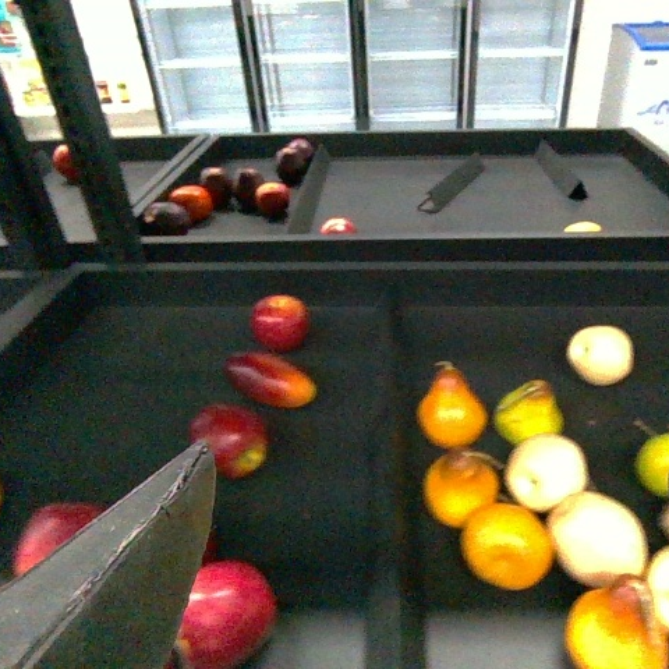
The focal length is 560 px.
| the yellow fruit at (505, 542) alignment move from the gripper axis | right: 86 millimeters, down: 325 millimeters |
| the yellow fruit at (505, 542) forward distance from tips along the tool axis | 255 millimeters |
